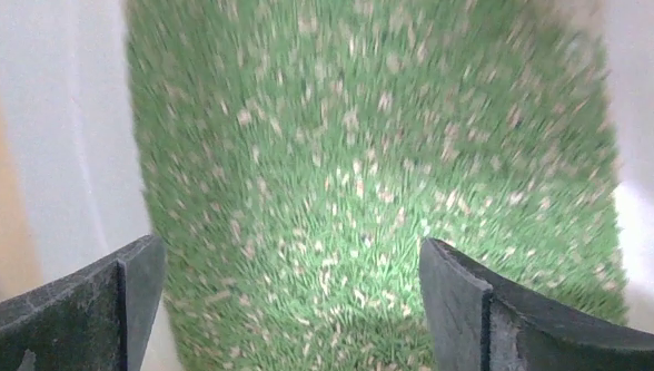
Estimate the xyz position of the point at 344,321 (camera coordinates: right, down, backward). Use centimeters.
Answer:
(0.9, 7.0, -25.0)

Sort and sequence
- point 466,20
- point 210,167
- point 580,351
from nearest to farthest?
point 580,351 < point 466,20 < point 210,167

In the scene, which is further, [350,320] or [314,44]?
[350,320]

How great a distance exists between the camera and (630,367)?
53mm

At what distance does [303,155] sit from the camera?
240 mm

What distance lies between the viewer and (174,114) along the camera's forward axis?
0.246 metres

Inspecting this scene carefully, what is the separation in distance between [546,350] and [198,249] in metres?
0.212

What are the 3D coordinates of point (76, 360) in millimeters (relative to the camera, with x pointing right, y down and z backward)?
(-49, 34, -92)

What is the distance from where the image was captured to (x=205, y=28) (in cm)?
23.7

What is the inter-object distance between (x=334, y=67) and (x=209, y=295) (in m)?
0.136

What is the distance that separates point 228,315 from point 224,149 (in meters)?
0.089

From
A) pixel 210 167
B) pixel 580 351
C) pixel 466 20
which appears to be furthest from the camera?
pixel 210 167

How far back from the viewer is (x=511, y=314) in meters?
0.085

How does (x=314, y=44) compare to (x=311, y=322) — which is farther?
(x=311, y=322)

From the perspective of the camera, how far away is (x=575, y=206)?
0.772ft

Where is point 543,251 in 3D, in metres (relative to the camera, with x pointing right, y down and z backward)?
(0.105, 0.032, -0.239)

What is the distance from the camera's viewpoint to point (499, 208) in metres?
0.237

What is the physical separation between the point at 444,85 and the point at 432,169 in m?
0.040

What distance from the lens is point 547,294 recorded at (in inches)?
9.49

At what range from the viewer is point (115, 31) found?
23.8cm

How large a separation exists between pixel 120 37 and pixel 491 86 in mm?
183

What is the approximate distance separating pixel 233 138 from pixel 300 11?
0.230 feet

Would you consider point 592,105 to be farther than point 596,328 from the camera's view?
Yes
